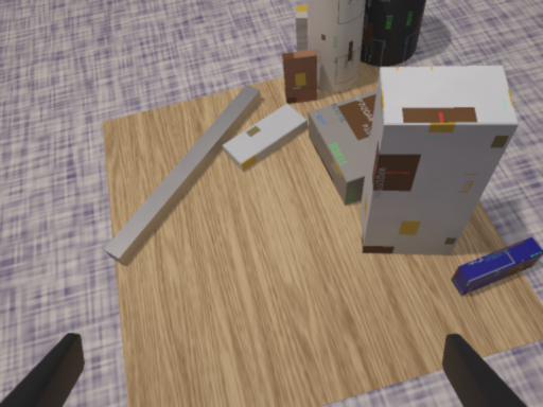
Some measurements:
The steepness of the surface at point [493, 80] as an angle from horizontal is 0 degrees.
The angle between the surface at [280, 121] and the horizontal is 0 degrees.
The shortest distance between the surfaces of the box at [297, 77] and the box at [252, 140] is 0.01 m.
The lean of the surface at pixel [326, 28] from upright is 0 degrees.
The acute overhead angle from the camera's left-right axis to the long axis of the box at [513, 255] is 21 degrees.
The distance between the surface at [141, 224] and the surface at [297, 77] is 0.21 m.
